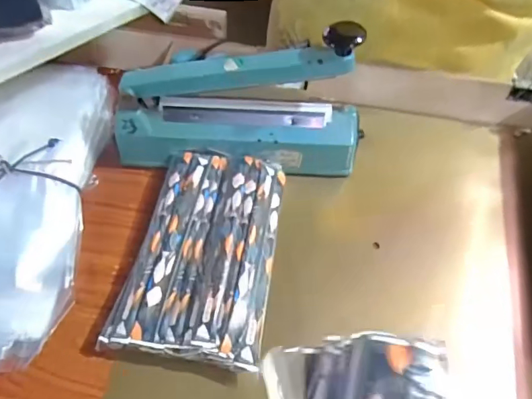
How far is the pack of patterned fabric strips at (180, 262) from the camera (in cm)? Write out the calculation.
Edge pixels: (207, 153), (177, 357)
Physical size ≈ 23.3 cm
Apparent size = √((207 - 177)² + (357 - 153)²) = 206 px
Focal length ≈ 440 px
Distance from the camera = focal length × physical size / apparent size = 440 × 23.3 / 206 = 49.8 cm
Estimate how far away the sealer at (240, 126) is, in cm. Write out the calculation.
Edge pixels: (116, 109), (359, 117)
Physical size ≈ 29.2 cm
Apparent size = √((359 - 116)² + (117 - 109)²) = 243 px
Distance from the camera = focal length × physical size / apparent size = 440 × 29.2 / 243 = 52.9 cm
